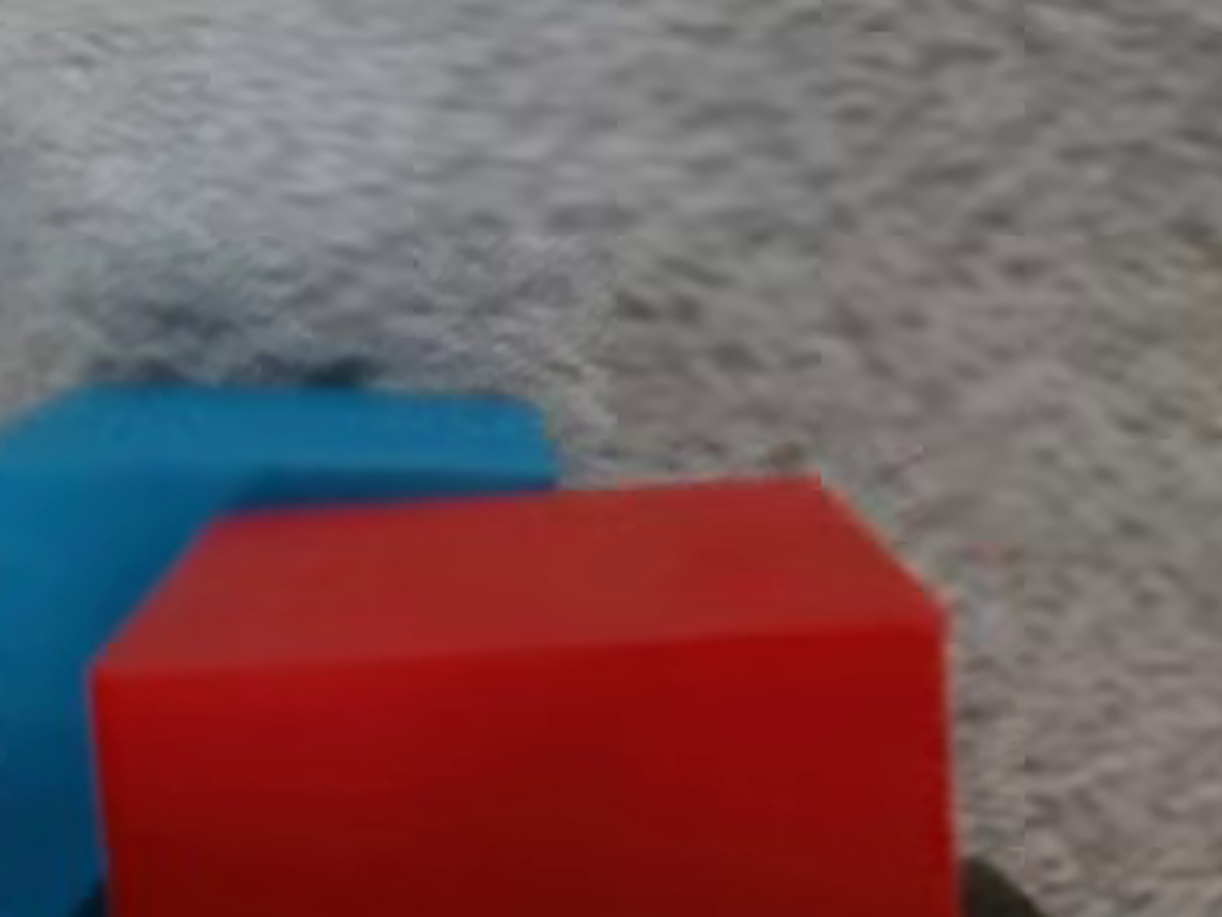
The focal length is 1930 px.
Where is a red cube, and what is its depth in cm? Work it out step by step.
Location: (529, 816)
Opposite edges: (111, 854), (950, 811)
Apparent span = √((950 - 111)² + (854 - 811)²) = 840 px
Actual span ≈ 3.9 cm
Depth = focal length × actual span / apparent span = 1930 × 3.9 / 840 = 9.0 cm
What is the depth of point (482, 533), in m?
0.116
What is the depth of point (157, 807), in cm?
9.0
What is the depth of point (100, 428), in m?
0.134
